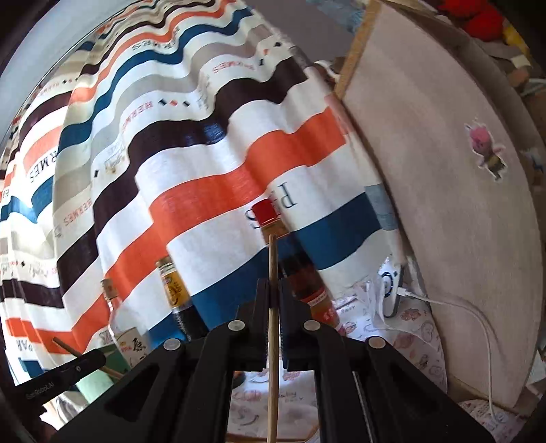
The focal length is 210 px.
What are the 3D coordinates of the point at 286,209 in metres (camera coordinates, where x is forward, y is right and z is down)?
(0.290, 0.018, -0.029)

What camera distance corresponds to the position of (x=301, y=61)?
0.254 meters

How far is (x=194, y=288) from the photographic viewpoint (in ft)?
0.836

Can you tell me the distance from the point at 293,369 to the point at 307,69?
0.357m

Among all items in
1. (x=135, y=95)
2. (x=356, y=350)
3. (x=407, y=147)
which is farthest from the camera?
(x=135, y=95)

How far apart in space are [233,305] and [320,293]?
0.126 m

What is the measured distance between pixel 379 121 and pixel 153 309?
44.8 centimetres

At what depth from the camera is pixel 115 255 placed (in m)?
0.305

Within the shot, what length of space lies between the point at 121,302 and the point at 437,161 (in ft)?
1.612

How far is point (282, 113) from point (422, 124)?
0.719 feet

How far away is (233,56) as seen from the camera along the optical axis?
0.967 feet

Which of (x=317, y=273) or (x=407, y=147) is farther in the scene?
(x=317, y=273)

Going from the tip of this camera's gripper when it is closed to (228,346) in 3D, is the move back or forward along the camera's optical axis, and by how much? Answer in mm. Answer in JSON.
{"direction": "back", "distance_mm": 63}

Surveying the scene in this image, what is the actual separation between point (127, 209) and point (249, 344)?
36.3 centimetres

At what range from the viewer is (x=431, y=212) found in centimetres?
18.7

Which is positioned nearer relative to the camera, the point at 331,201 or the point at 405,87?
the point at 405,87

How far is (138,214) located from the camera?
318 mm

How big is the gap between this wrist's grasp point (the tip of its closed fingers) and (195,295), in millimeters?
172

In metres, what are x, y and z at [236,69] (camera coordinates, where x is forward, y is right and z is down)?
(0.286, -0.064, -0.285)

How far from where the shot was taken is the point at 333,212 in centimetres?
28.0

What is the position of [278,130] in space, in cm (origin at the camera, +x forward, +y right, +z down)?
(27.9, 0.8, -14.4)

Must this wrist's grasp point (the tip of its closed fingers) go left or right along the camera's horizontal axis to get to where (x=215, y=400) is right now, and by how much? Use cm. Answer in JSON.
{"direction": "left", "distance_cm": 1.7}

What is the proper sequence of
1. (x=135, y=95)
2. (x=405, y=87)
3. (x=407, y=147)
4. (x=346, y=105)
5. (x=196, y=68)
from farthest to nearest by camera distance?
(x=196, y=68), (x=135, y=95), (x=346, y=105), (x=407, y=147), (x=405, y=87)

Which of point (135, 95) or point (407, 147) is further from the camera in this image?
point (135, 95)

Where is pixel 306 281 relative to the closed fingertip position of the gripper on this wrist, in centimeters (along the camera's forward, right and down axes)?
(16.8, 4.8, 3.9)

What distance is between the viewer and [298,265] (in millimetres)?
302

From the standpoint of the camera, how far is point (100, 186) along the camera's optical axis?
0.996 ft
